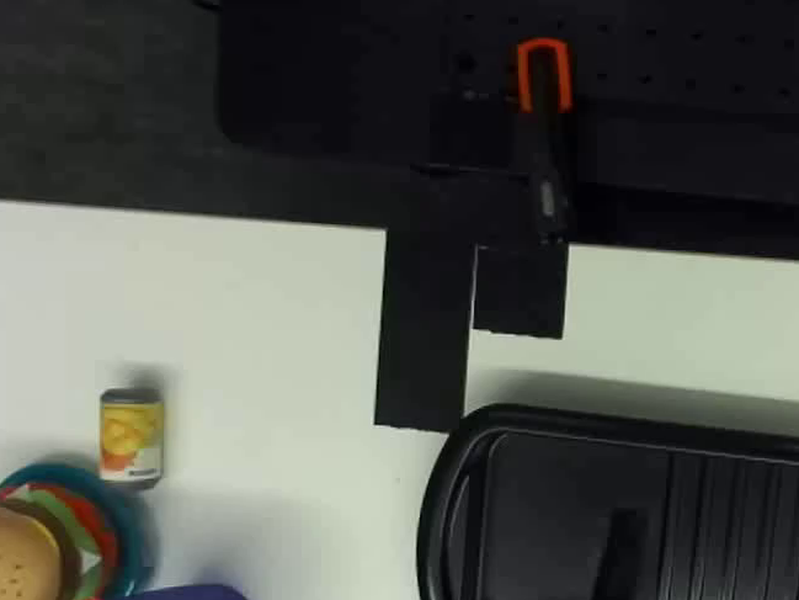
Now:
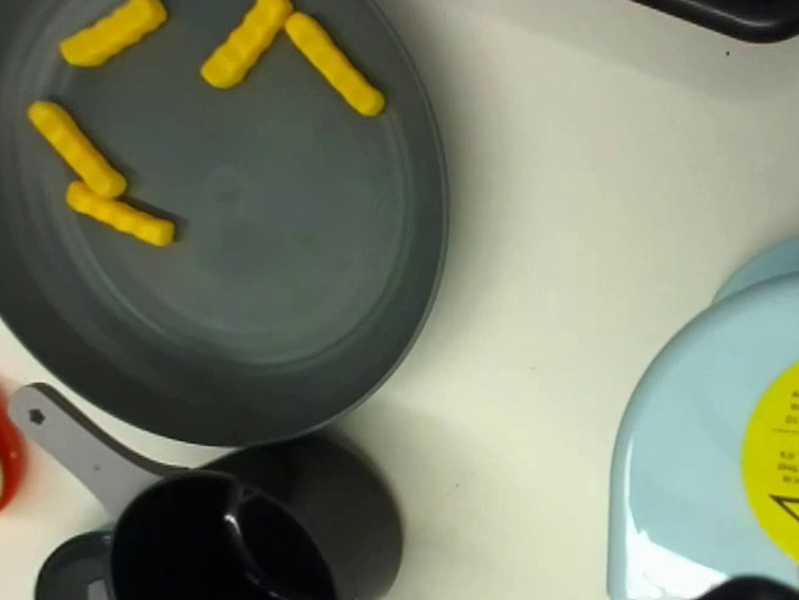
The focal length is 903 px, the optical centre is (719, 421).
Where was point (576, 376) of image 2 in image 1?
out of view
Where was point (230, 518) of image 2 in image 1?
out of view
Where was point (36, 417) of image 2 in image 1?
out of view
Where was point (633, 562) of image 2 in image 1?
out of view
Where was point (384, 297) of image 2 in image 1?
out of view
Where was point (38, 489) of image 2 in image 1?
out of view
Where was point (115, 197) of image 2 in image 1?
out of view
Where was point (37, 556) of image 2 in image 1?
out of view
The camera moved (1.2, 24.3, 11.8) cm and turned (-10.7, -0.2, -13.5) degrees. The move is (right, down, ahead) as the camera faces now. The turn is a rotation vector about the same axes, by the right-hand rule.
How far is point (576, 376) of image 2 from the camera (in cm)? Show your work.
Match in image 1: out of view, so can't triangulate
Depth ≈ 46.0 cm
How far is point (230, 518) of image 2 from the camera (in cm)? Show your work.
Match in image 1: out of view, so can't triangulate
Depth ≈ 49.0 cm
